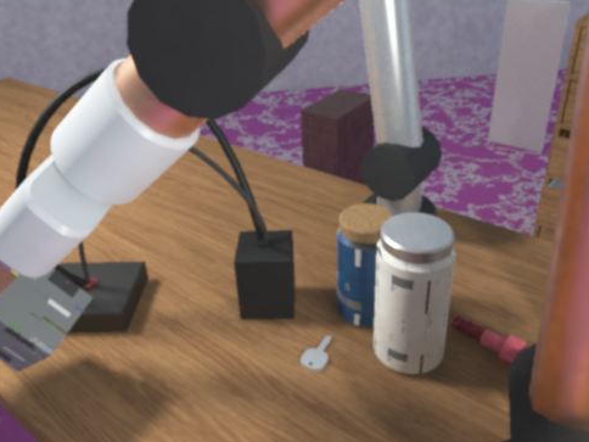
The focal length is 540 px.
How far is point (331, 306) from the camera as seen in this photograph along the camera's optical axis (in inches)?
24.84

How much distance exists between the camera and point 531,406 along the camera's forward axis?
1.169 ft

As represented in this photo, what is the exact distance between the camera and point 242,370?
556 mm

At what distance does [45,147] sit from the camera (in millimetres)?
1039

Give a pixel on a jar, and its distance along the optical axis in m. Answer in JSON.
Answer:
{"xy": [413, 291], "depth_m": 0.484}

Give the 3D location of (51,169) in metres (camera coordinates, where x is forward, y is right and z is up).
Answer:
(0.352, -0.161, 0.034)

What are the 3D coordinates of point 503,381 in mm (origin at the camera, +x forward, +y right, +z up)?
(535, 197, -151)

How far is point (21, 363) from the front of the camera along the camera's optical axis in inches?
19.70

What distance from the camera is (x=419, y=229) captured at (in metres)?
0.491

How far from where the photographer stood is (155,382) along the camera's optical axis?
0.547m

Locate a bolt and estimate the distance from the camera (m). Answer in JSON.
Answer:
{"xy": [491, 339], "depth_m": 0.556}

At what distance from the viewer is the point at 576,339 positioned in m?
0.298
